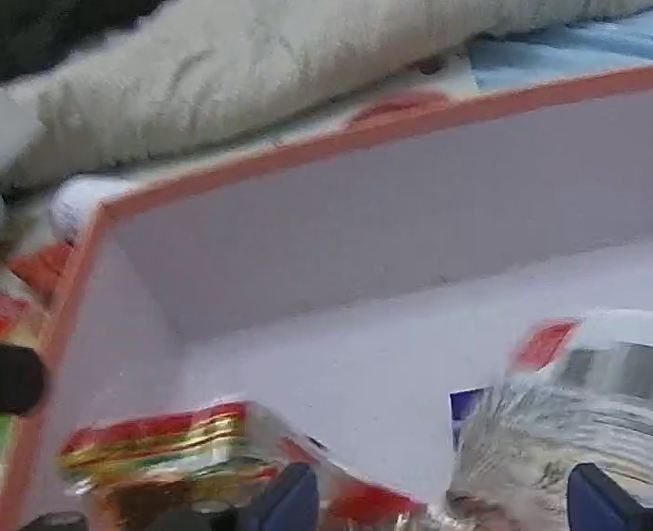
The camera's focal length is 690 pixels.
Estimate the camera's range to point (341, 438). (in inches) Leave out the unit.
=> 13.7
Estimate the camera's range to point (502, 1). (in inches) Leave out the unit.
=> 21.3
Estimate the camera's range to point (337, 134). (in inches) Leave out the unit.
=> 13.6
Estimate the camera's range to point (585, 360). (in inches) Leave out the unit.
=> 10.8
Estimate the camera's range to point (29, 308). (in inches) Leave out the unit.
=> 20.3
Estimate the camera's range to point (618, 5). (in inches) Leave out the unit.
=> 22.5
